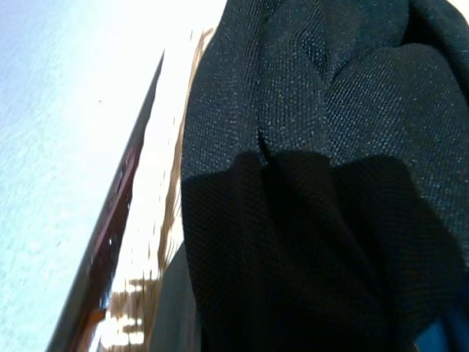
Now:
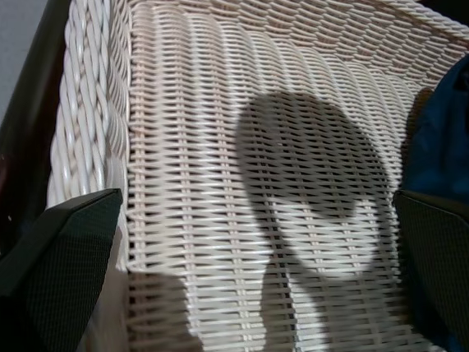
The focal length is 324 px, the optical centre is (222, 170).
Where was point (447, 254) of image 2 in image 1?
on the gripper
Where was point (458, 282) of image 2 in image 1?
on the gripper
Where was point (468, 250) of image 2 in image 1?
on the gripper
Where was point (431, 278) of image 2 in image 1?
on the gripper
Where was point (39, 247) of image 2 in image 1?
on the gripper
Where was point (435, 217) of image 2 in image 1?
on the gripper
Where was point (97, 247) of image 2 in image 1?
on the gripper
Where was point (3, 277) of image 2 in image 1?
on the gripper
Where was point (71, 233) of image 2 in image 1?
on the gripper
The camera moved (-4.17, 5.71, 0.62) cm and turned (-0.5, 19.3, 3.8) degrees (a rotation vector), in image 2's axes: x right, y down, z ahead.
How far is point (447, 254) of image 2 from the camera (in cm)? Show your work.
Same point in image 1: it moves with the camera, so can't triangulate
Estimated depth ≈ 8.3 cm
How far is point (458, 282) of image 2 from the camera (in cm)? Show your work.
Same point in image 1: it moves with the camera, so can't triangulate
Estimated depth ≈ 8.0 cm
